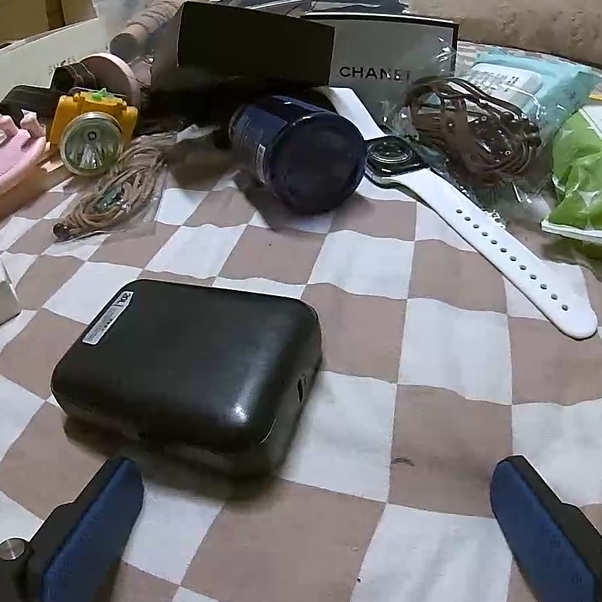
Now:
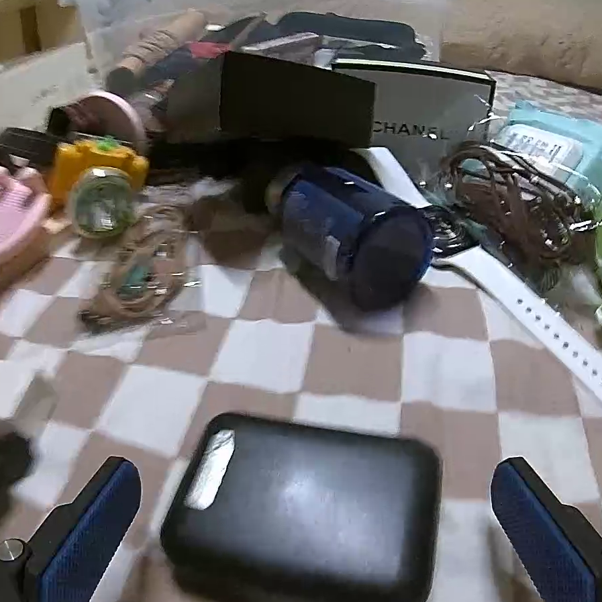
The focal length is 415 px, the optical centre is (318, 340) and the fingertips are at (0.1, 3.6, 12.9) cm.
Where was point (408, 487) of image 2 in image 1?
[270, 334]
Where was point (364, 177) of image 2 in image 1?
[307, 101]
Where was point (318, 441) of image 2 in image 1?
[206, 297]
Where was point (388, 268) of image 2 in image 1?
[312, 173]
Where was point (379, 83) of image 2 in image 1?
[339, 28]
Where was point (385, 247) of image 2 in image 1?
[308, 153]
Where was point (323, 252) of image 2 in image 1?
[257, 161]
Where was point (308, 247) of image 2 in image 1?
[252, 165]
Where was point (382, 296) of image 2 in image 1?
[309, 200]
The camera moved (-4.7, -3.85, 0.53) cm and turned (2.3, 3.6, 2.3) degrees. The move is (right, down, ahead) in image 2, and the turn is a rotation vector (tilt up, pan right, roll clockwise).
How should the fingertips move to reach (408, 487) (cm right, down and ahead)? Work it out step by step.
In image 1: (270, 334)
Lens distortion: small
With the camera's turn undone = (270, 334) rotated by (-2.3, -3.6, -2.3) degrees = (243, 353)
Shift in x = 243 - 408 = -165 px
Pixels from centre = 243 - 318 = -75 px
Depth = (focal length * move right - pixels from centre * move ahead) / shift = (415 * (-4.7) - (-75) * 0.53) / (-165) = (-1950.5 - (-39.75)) / (-165) = -1910.75 / (-165) = 11.6 cm
Right of the camera ≈ 2.6 cm
Down from the camera ≈ 4.4 cm
From the fingertips = (right, down, depth) - fingertips = (2.6, 4.4, 11.6) - (0.1, 3.6, 12.9) = (2.5, 0.8, -1.3) cm
If I closed now, would that point be between the fingertips? maybe
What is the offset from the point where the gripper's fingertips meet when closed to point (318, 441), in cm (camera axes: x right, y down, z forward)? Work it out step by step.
In image 1: (206, 297)
Lens distortion: small
With the camera's turn undone = (206, 297) rotated by (-2.3, -3.6, -2.3) degrees = (177, 318)
Shift in x = 177 - 318 = -141 px
Pixels from centre = 177 - 318 = -141 px
Depth = (focal length * move right - pixels from centre * move ahead) / shift = (415 * (-4.7) - (-141) * 0.53) / (-141) = (-1950.5 - (-74.73)) / (-141) = -1875.77 / (-141) = 13.3 cm
Right of the camera = (x - centre x) * depth / focal length = (318 - 318) * 13.3 / 415 = 0.0 cm
Down from the camera = (y - centre y) * depth / focal length = (441 - 340) * 13.3 / 415 = 3.2 cm
From the fingertips = (right, down, depth) - fingertips = (0.0, 3.2, 13.3) - (0.1, 3.6, 12.9) = (-0.1, -0.4, 0.4) cm
If I closed now, would that point be between the fingertips? yes
